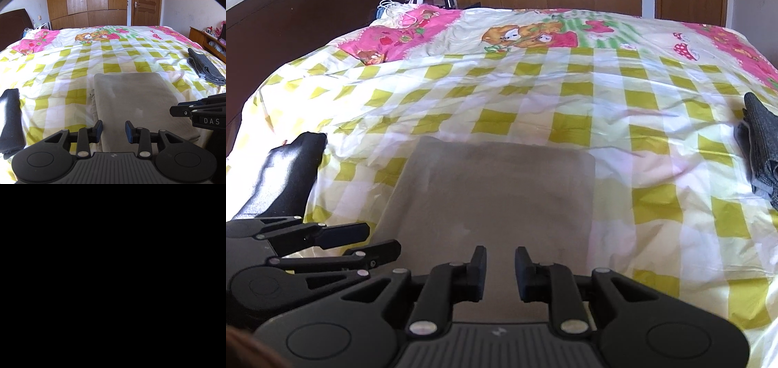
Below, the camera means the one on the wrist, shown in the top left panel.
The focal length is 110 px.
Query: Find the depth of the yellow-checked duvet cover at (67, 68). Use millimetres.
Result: The depth is 370mm.
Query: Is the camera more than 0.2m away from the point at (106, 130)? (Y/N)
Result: N
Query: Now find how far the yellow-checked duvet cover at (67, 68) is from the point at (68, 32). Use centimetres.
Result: approx 83.0cm
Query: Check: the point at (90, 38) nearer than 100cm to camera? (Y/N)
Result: Y
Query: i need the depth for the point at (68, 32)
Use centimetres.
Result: The point at (68, 32) sits about 88.7cm away.
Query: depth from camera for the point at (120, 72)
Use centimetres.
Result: It's about 33.2cm away.
